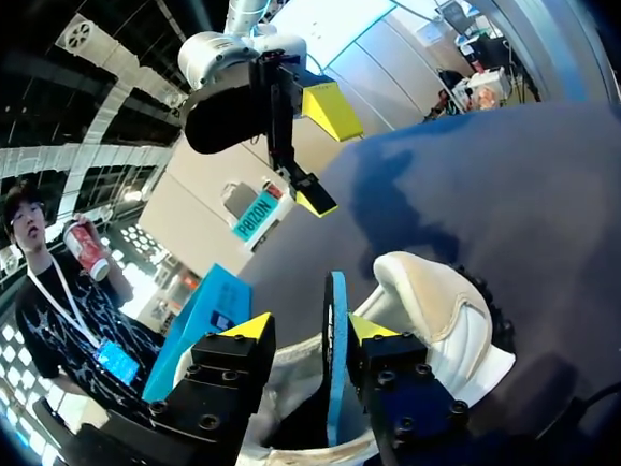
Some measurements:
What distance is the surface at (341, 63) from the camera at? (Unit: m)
1.76 meters.

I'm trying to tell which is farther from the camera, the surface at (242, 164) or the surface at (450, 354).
The surface at (242, 164).

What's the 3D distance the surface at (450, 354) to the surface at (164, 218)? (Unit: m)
2.74 meters.

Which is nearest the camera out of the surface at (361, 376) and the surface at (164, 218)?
The surface at (361, 376).

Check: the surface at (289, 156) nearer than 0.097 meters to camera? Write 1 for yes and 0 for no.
0

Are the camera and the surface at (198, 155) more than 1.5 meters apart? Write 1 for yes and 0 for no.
1

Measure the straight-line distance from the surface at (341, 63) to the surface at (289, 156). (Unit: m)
2.22 meters.

